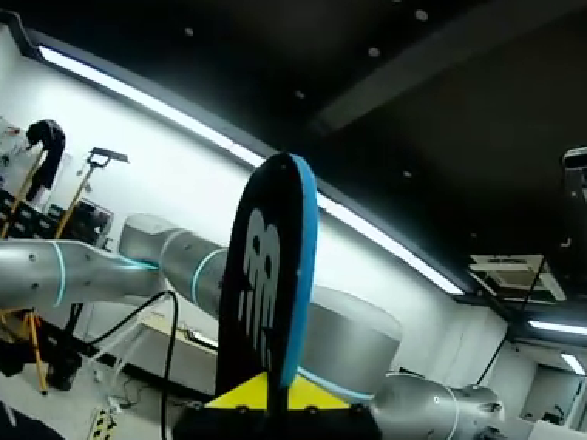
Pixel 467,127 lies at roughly 8 ft from the camera.
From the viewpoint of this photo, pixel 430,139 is 9 ft away.
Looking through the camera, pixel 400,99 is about 8 ft away.
